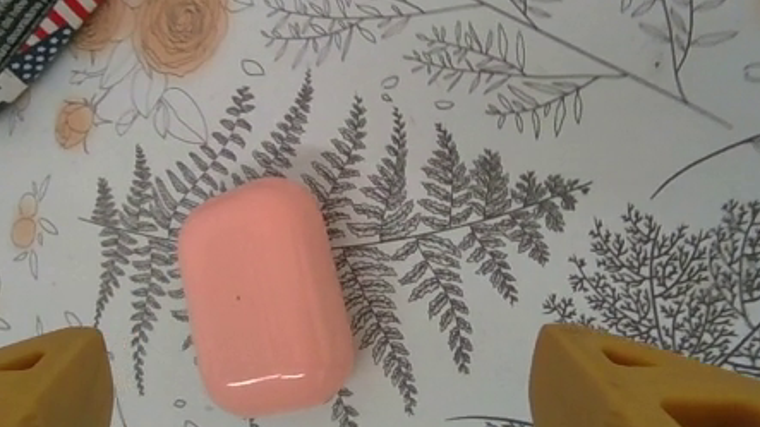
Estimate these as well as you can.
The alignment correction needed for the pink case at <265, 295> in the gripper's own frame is 1.4 centimeters left and 4.2 centimeters down.
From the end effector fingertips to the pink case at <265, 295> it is 7.6 centimeters.
